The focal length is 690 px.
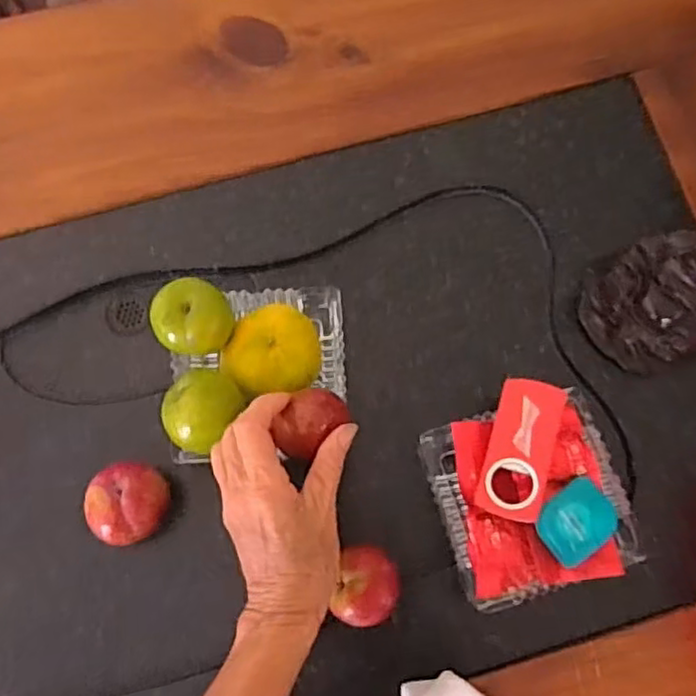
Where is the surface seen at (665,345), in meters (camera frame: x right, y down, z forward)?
(0.223, -0.002, 0.483)

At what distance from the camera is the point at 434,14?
1.944 ft

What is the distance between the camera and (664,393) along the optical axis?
505 mm

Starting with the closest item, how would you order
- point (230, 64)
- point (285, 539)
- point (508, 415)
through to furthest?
point (285, 539) → point (508, 415) → point (230, 64)

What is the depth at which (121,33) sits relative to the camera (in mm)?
574

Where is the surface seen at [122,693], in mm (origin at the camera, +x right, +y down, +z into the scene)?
(-152, 233, 463)

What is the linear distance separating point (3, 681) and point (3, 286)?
0.280 meters

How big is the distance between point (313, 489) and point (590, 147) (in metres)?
0.357

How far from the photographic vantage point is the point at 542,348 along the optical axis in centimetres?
51.8

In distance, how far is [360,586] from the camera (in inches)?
17.21

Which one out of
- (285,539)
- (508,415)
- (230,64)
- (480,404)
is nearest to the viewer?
(285,539)

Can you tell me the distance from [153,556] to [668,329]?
0.394 metres

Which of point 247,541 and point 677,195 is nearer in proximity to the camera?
point 247,541

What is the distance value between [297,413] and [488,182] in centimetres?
26.1

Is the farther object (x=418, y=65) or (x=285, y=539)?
(x=418, y=65)

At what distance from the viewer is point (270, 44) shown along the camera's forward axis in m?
0.573

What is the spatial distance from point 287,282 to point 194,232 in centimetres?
8.2

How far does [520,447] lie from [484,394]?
70 mm

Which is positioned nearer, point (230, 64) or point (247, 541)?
point (247, 541)

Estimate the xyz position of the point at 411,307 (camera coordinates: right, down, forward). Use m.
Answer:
(0.049, -0.031, 0.530)

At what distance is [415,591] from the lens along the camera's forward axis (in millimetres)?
499

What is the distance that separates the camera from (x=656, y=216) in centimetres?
53.8

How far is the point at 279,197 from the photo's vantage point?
540mm
